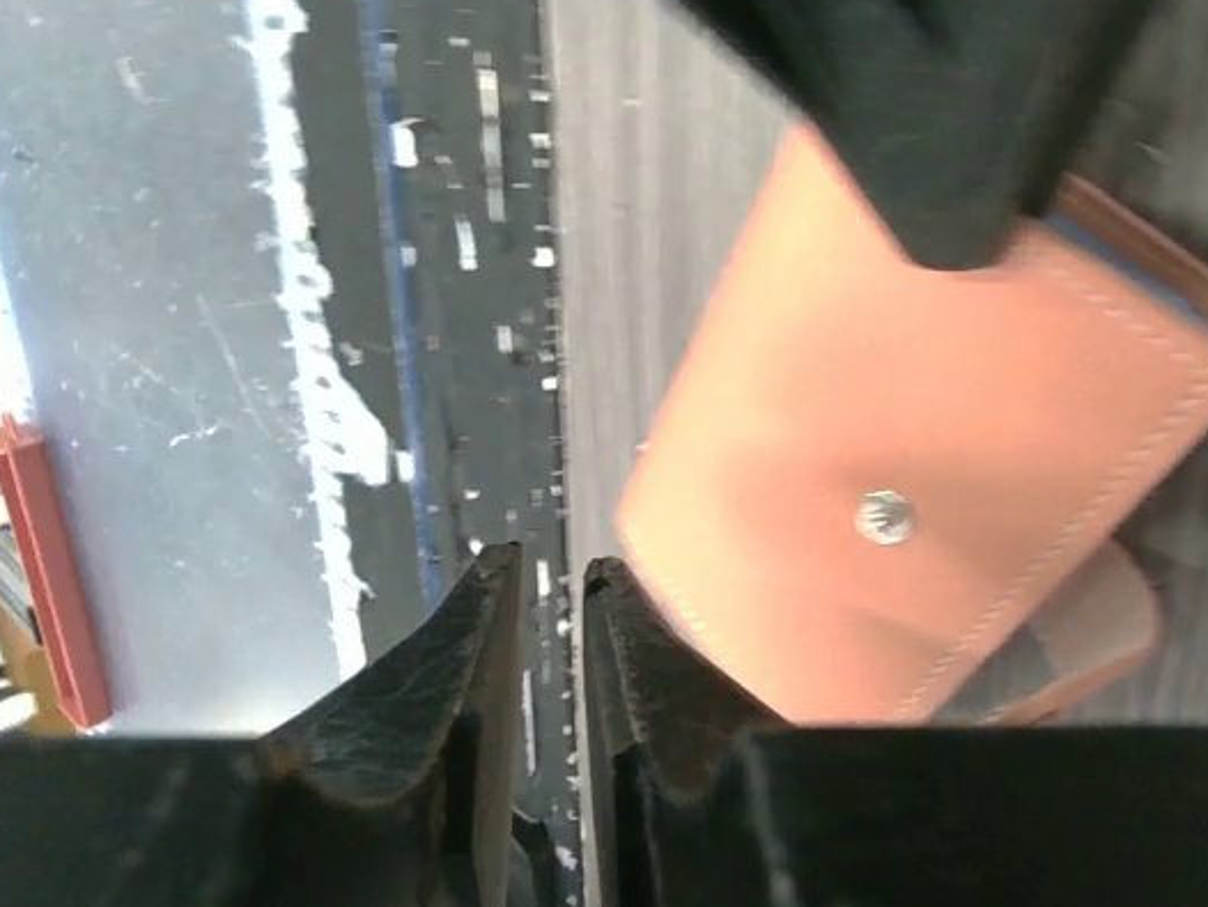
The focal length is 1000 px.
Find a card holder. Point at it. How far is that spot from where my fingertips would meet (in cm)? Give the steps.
Where the fingertips would meet: pixel (549, 578), depth ≈ 14.9 cm
Card holder: pixel (922, 423), depth ≈ 14.7 cm
Ahead = object depth − fingertip depth = 14.7 − 14.9 = -0.2 cm
Right of the fingertips ≈ 5.5 cm
Down from the fingertips ≈ -2.3 cm
Total distance = √(ahead² + right² + down²) = √((-0.2)² + 5.5² + (-2.3)²) = 6.0 cm
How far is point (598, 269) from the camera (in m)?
0.225
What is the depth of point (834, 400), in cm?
15.9
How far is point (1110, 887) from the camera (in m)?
0.031
